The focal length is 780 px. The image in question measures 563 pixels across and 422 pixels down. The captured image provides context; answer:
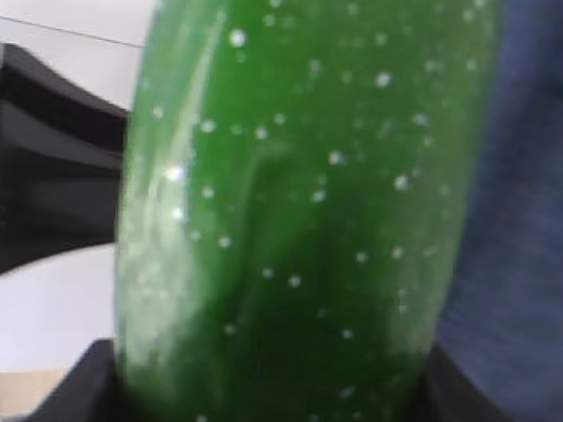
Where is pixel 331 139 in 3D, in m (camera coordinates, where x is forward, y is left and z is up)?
(0.083, -0.005, 0.008)

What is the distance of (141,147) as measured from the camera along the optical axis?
0.304 ft

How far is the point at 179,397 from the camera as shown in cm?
9.4

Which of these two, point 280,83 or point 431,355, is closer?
point 280,83

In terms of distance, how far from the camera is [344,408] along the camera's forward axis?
93mm

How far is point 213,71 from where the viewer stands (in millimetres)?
84

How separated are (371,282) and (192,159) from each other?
0.024m

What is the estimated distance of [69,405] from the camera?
9.3cm

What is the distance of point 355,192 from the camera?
8.5 cm

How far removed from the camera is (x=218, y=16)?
0.272 feet

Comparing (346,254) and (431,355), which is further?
(431,355)

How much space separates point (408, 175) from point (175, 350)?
3.4 cm

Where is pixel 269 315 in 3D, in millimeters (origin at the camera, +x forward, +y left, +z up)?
(88, 1, -12)

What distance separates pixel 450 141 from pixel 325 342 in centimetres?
2.7

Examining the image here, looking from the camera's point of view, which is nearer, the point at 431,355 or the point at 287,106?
the point at 287,106

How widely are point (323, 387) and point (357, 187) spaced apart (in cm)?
2.4

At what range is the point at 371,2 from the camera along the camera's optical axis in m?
0.081

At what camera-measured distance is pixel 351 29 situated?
8.1cm

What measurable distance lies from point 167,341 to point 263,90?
0.032 m

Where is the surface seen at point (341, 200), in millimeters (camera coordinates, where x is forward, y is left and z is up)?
(85, -6, 1)

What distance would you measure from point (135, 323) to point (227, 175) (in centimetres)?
2.5
